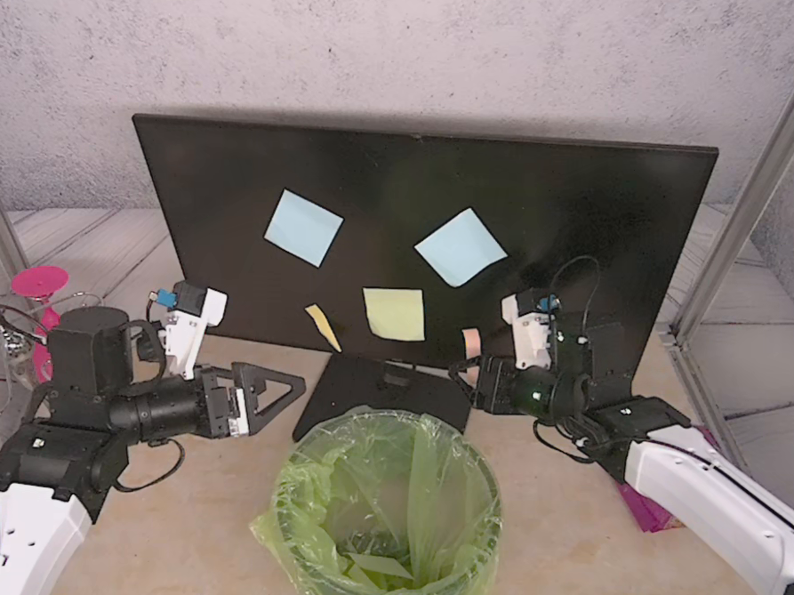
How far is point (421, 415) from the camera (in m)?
0.772
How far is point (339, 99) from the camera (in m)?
0.947
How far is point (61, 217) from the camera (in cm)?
108.9
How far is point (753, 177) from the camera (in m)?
1.023
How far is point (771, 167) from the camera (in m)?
0.992
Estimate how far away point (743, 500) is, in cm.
52.0
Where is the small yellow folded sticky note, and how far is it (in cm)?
(317, 317), 92.0 cm
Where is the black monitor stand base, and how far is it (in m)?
(351, 382), 1.141 m
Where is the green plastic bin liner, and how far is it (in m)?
(388, 523), 0.875 m
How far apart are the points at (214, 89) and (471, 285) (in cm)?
46.2
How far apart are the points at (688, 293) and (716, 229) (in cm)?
13.3
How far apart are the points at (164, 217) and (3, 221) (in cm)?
37.4
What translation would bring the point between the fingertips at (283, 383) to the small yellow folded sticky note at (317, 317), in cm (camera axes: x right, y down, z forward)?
3.1, -9.0, 23.2
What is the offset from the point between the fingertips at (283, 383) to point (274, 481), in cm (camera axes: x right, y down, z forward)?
-1.2, 10.5, 3.2
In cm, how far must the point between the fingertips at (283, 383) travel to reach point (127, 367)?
16.9
